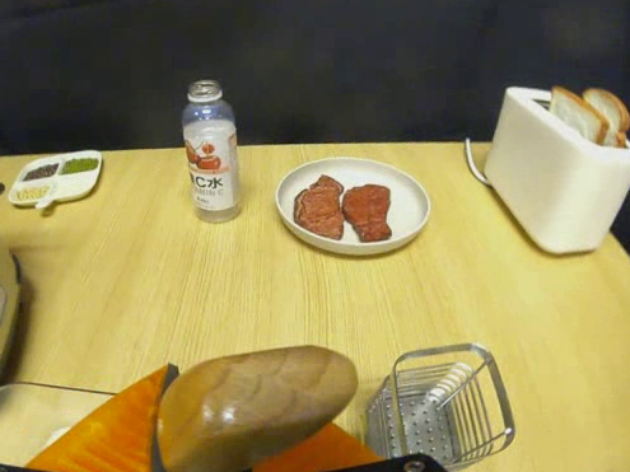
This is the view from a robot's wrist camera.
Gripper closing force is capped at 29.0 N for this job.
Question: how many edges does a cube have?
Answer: 12

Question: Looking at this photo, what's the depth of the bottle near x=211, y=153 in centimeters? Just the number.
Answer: 43.7

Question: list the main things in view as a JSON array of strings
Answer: ["bottle", "plate with two pieces of meat", "toaster with bread", "divided dish", "wire basket", "brown wood-grained object", "orange gripper fingers", "table"]

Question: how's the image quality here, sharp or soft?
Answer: A bit soft and grainy

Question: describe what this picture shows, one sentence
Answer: A gripper with orange fingers is at a brown wood-grained object over a light wood table set with food, a bottle, a toaster and a wire basket.

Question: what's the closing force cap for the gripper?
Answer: 29.0 N

